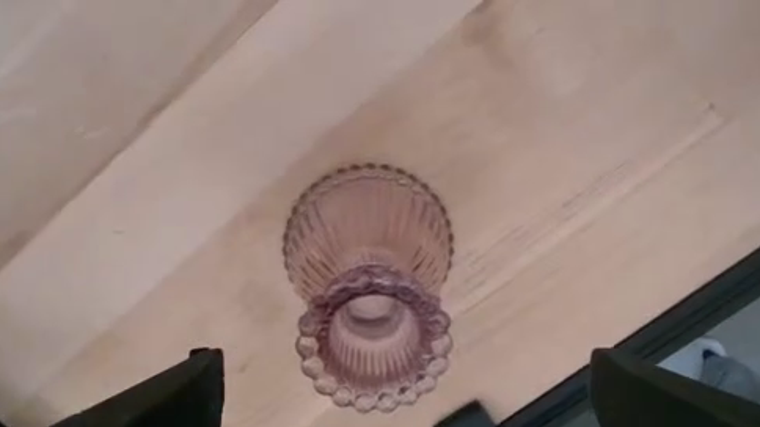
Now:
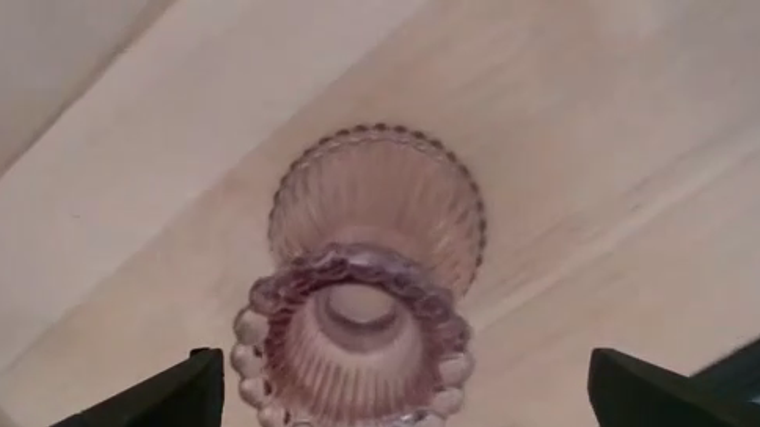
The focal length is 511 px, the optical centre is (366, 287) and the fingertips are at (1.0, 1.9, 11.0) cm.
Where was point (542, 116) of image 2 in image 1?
[493, 154]
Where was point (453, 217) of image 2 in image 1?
[430, 234]
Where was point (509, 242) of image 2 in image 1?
[472, 250]
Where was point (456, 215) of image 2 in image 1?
[432, 233]
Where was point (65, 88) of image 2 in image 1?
[114, 140]
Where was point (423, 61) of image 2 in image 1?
[401, 115]
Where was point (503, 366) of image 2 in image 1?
[474, 342]
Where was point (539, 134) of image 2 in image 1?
[491, 167]
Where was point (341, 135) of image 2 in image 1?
[340, 173]
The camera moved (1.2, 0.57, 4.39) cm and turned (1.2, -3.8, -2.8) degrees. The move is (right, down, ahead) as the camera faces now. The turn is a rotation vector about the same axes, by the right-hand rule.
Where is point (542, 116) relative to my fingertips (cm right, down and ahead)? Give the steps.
Same point in image 1: (493, 154)
Lens distortion: small
Corrected for the turn = (493, 154) rotated by (-1.2, 3.8, 2.8) degrees = (535, 170)
Shift in y = 170 - 116 = 54 px
Pixels from centre = 170 - 287 = -117 px
Depth = (focal length * move down - pixels from centre * move ahead) / shift = (511 * 0.57 - (-117) * 4.39) / 54 = (291.27 - (-513.63)) / 54 = 804.9 / 54 = 14.9 cm
Right of the camera = (x - centre x) * depth / focal length = (542 - 366) * 14.9 / 511 = 5.1 cm
Down from the camera = (y - centre y) * depth / focal length = (116 - 287) * 14.9 / 511 = -5.0 cm
Offset = (right, down, depth) - fingertips = (5.1, -5.0, 14.9) - (1.0, 1.9, 11.0) = (4.1, -6.9, 3.9) cm
If I closed now, would that point be between the fingertips? no
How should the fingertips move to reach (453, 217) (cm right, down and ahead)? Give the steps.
Same point in image 1: (430, 234)
Lens distortion: small
Corrected for the turn = (430, 234) rotated by (-1.2, 3.8, 2.8) degrees = (467, 248)
Shift in y = 248 - 217 = 31 px
Pixels from centre = 248 - 287 = -39 px
Depth = (focal length * move down - pixels from centre * move ahead) / shift = (511 * 0.57 - (-39) * 4.39) / 31 = (291.27 - (-171.21)) / 31 = 462.48 / 31 = 14.9 cm
Right of the camera = (x - centre x) * depth / focal length = (453 - 366) * 14.9 / 511 = 2.5 cm
Down from the camera = (y - centre y) * depth / focal length = (217 - 287) * 14.9 / 511 = -2.0 cm
Offset = (right, down, depth) - fingertips = (2.5, -2.0, 14.9) - (1.0, 1.9, 11.0) = (1.5, -3.9, 3.9) cm
If I closed now, would that point be between the fingertips? no
